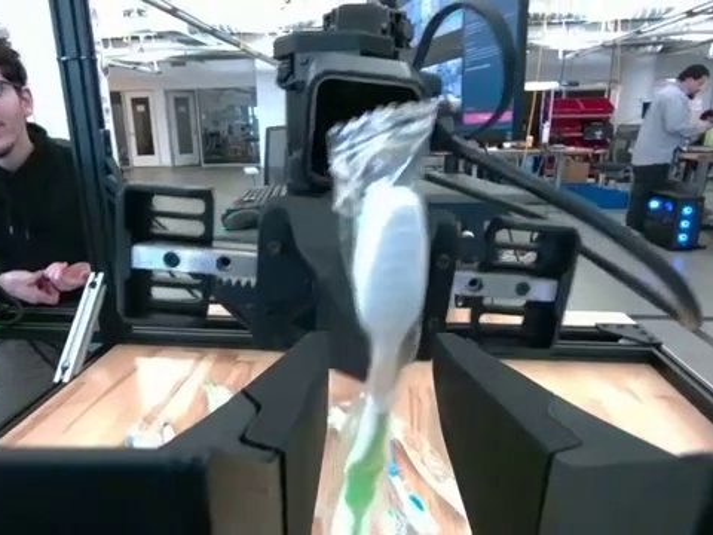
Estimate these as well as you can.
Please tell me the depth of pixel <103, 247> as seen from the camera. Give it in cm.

In this image, the depth of pixel <103, 247> is roughly 63.4 centimetres.

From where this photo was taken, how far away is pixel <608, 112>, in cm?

The camera sees pixel <608, 112> at a depth of 524.4 centimetres.

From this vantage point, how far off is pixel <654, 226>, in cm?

From the viewpoint of this photo, pixel <654, 226> is 441.0 centimetres away.

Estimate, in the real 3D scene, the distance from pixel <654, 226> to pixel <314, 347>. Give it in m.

As the crow flies, pixel <654, 226> to pixel <314, 347> is 5.088 metres.

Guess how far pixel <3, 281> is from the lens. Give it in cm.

From where the picture was taken, pixel <3, 281> is about 70.9 centimetres away.

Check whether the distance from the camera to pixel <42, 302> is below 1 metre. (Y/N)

Y

